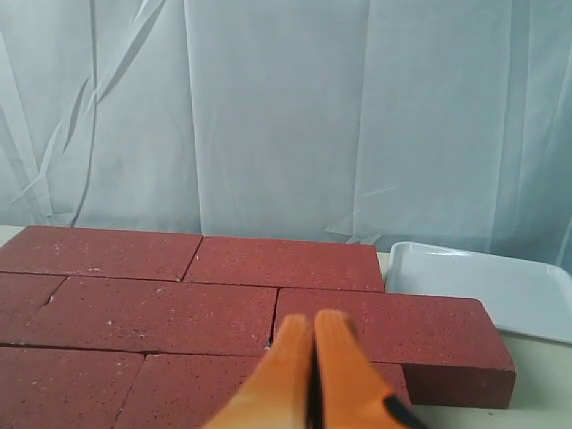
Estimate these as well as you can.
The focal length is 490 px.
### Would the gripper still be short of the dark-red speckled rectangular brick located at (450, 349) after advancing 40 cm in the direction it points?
No

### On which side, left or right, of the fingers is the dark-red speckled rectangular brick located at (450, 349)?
right

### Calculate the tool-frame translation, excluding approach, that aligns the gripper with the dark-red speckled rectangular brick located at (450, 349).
13.5 cm right; 22.1 cm down

